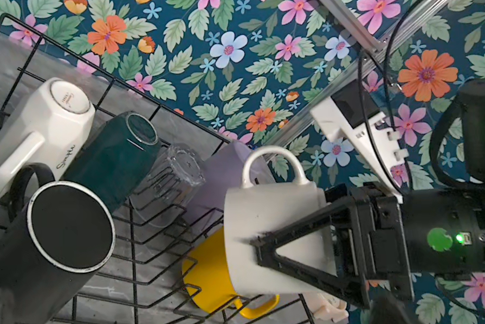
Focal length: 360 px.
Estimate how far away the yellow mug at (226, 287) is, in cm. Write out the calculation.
Physical size ≈ 12.2 cm
Endpoints: (194, 248), (252, 318)
Apparent size = √((252 - 194)² + (318 - 248)²) = 91 px
Depth = focal length · physical size / apparent size = 360 · 12.2 / 91 = 48.3 cm
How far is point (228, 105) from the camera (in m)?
0.930
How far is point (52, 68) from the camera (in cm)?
62.5
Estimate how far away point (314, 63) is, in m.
0.924
